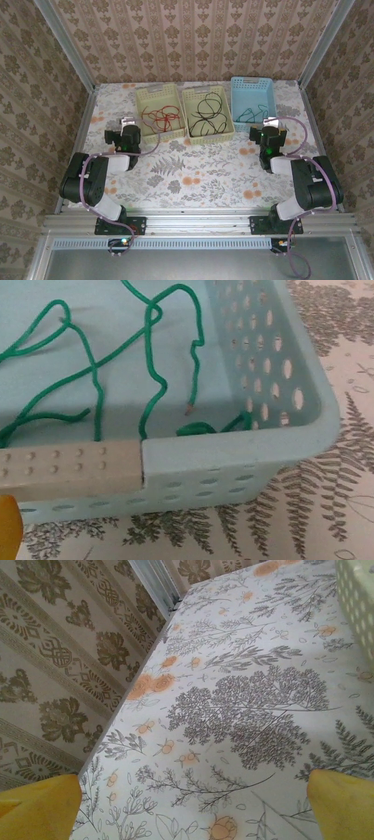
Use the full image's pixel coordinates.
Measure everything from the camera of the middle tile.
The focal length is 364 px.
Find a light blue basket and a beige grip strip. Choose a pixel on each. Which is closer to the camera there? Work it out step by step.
Light blue basket: at (268, 329), depth: about 16.2 cm
Beige grip strip: at (19, 468), depth: about 9.6 cm
Depths: 9.6 < 16.2
Closer to the camera: beige grip strip
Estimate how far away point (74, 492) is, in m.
0.10
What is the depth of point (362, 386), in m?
0.24
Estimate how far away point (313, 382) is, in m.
0.13
